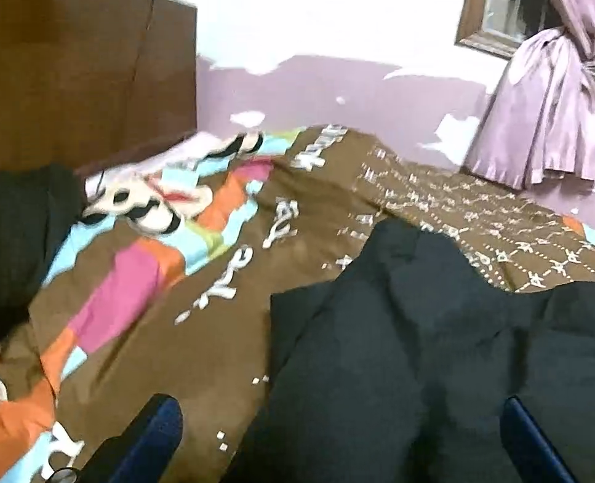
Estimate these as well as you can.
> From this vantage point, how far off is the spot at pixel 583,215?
~107.3 cm
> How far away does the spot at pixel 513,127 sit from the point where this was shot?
~100.0 cm
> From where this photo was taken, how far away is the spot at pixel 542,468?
~6.6 cm
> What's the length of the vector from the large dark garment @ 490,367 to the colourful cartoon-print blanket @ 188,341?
~27.2 cm
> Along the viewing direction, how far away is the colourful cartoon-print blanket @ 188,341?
~34.0 cm
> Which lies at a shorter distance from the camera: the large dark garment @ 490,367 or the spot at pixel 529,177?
The large dark garment @ 490,367
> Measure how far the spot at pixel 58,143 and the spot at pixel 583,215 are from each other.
~158.5 cm
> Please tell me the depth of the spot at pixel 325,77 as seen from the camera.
~115.8 cm
